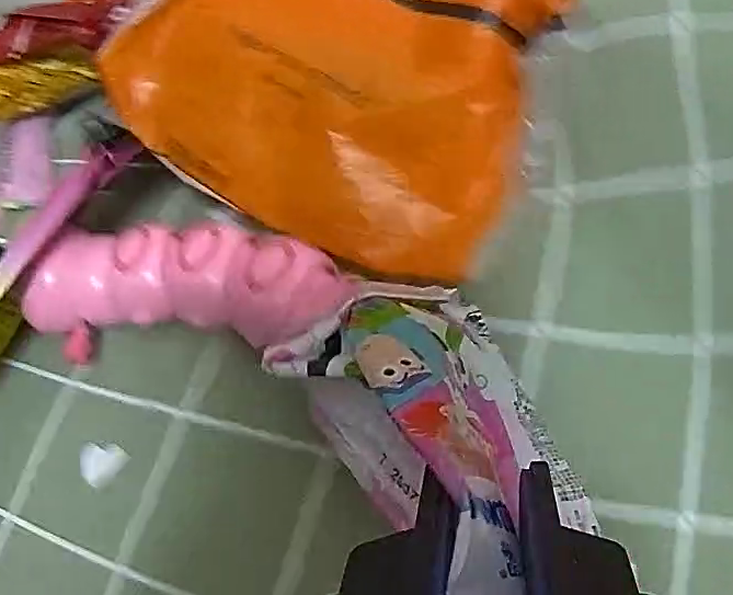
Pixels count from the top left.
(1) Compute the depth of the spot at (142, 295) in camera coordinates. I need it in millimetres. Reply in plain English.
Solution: Close to 203 mm.
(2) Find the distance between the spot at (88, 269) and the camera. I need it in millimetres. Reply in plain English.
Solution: 205 mm.
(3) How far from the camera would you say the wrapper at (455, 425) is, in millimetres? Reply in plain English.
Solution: It's about 118 mm away.
